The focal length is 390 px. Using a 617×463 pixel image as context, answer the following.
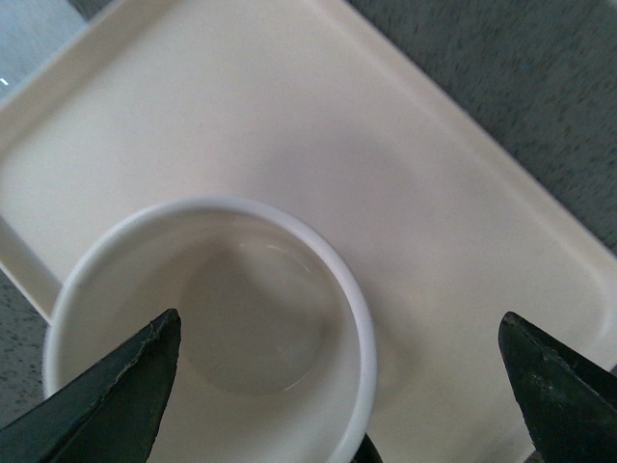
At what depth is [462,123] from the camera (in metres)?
0.21

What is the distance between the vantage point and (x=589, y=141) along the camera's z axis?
21.1 cm

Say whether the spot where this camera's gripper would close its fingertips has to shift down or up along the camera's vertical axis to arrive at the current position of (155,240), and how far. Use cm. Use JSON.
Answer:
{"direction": "up", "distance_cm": 2.1}

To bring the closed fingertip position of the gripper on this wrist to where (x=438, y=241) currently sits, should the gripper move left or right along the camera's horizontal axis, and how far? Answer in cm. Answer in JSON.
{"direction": "right", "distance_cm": 6.0}

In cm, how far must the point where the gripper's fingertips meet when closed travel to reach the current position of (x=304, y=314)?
9.6

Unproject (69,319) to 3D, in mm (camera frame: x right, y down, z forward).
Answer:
(-68, 24, 108)

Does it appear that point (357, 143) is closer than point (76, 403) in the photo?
No

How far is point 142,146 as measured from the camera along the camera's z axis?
0.20 meters

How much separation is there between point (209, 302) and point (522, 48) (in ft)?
0.73

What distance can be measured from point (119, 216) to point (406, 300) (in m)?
0.15

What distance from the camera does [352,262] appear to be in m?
0.20

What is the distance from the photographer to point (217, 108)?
20.5cm

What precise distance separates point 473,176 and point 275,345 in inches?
5.40

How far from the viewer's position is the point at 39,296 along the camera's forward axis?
0.623ft

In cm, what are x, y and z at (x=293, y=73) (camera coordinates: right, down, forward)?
(-0.8, -8.9, 20.9)

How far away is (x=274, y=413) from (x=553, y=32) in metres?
0.26

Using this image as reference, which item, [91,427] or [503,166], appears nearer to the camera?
[91,427]

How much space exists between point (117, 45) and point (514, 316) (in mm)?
228

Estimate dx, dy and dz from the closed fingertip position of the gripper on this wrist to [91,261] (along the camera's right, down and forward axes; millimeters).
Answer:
(-70, -15, 9)

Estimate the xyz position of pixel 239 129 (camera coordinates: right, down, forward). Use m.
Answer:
(-0.037, -0.057, 0.204)

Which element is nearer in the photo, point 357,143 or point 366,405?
point 366,405

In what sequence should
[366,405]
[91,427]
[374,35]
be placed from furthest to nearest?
1. [374,35]
2. [366,405]
3. [91,427]

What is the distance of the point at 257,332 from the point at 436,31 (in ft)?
0.63

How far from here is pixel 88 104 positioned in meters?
0.20

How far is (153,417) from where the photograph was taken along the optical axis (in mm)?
86

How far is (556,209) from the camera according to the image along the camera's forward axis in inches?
7.87

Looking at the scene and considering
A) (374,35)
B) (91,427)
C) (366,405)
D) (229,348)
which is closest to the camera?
(91,427)
